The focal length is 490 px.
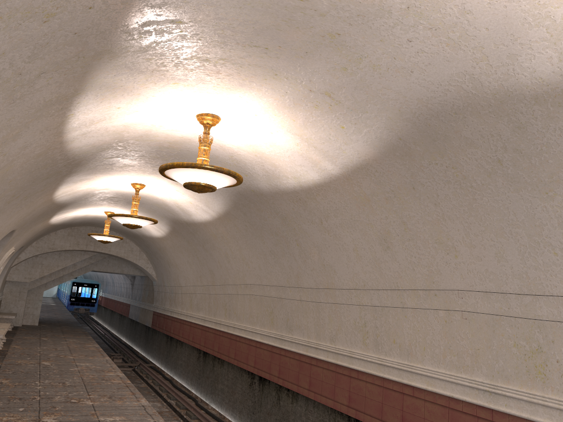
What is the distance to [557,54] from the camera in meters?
3.32

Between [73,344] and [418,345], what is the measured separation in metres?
12.0

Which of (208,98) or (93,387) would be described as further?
(93,387)

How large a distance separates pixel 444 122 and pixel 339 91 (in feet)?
3.38

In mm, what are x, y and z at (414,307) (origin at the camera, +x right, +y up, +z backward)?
(1689, -1229, -6176)

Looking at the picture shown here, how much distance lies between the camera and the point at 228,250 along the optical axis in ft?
37.3

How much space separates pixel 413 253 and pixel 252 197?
11.1ft

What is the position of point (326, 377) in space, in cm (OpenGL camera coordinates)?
(73, -271, -792)

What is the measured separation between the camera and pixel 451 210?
517 centimetres

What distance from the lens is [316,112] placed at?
17.3 feet

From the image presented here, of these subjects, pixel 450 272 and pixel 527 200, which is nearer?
pixel 527 200

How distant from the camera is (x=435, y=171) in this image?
4.99 m

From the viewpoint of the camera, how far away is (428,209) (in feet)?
17.8

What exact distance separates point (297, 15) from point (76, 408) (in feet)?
21.8

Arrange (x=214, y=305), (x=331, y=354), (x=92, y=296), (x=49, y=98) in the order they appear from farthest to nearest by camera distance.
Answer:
1. (x=92, y=296)
2. (x=214, y=305)
3. (x=331, y=354)
4. (x=49, y=98)

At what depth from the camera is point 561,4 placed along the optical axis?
3.01 meters

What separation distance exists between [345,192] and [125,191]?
6482 millimetres

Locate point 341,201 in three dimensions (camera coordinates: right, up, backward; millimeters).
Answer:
(818, 131, -6628)

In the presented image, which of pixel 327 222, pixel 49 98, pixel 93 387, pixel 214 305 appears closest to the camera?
pixel 49 98

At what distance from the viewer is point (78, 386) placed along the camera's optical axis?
8.93 metres

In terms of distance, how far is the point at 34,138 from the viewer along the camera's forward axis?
4960 mm

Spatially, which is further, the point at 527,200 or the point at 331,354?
the point at 331,354

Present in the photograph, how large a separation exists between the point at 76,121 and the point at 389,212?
147 inches
